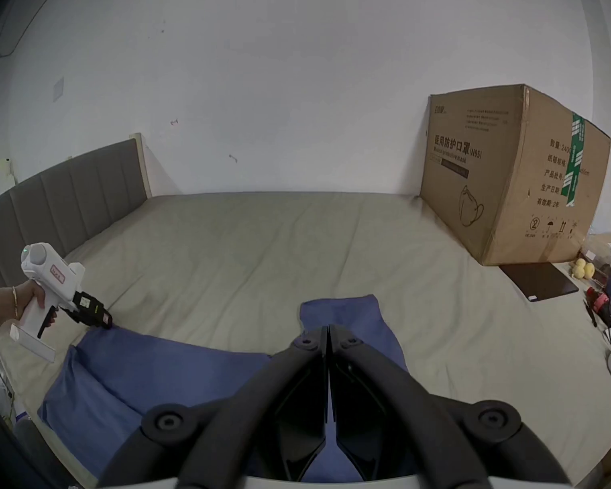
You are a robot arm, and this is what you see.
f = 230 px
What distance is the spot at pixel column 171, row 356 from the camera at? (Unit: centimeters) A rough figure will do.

About 33 cm from the camera.

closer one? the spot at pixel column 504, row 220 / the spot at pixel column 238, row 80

Pretty sure it's the spot at pixel column 504, row 220.

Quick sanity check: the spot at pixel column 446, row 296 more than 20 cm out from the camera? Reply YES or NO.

YES.

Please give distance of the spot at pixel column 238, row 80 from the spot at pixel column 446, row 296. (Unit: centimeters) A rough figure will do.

They're about 114 cm apart.

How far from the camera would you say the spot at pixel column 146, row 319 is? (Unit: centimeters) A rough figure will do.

It's 40 cm away.

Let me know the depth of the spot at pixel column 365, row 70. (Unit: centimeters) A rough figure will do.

The spot at pixel column 365, row 70 sits about 76 cm away.

